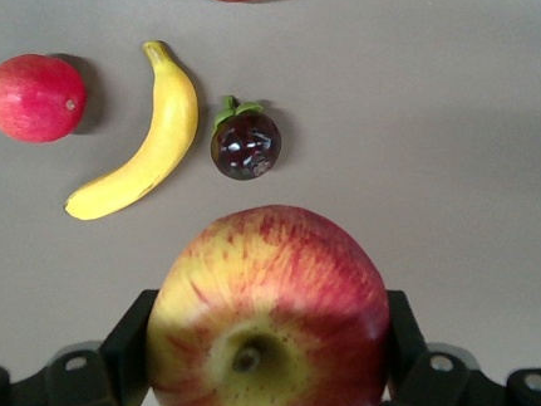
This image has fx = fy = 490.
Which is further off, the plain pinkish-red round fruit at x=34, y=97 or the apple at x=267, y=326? the plain pinkish-red round fruit
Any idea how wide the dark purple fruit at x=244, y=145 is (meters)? approximately 0.057 m
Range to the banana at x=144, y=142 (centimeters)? approximately 43.3 cm
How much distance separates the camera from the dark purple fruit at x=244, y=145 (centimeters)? approximately 40.1 cm
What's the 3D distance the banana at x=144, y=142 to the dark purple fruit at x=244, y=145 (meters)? approximately 0.098 m
